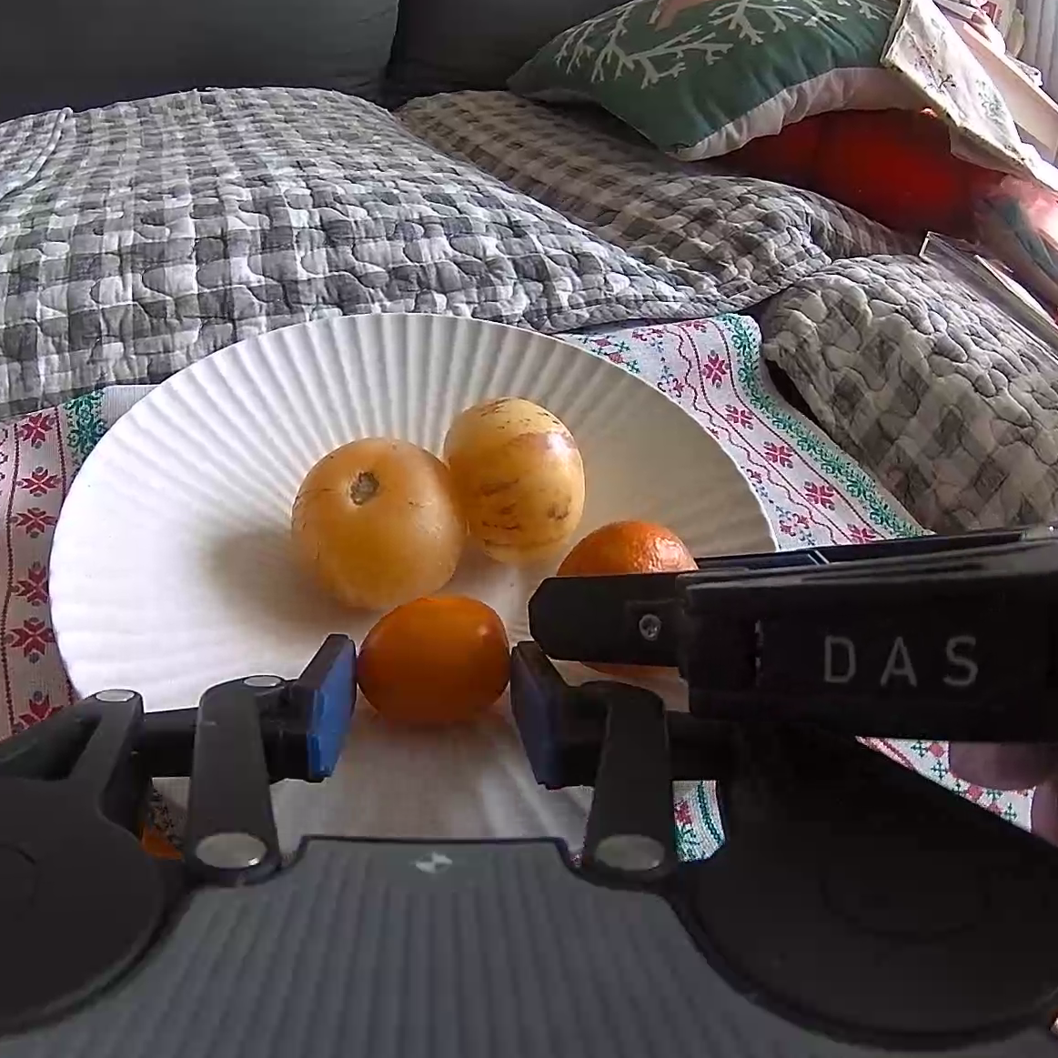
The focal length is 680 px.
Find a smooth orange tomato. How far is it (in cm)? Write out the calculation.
Location: (432, 672)
Opposite edges: (433, 596), (433, 728)
Size in pixels = 728 − 596 = 132 px
True size ≈ 3.0 cm
Distance from the camera = focal length × true size / size in pixels = 680 × 3.0 / 132 = 15.5 cm
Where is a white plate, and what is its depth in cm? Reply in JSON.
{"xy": [198, 458], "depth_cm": 21.7}
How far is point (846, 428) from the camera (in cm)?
30.3
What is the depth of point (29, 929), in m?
0.043
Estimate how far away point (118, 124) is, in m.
0.513
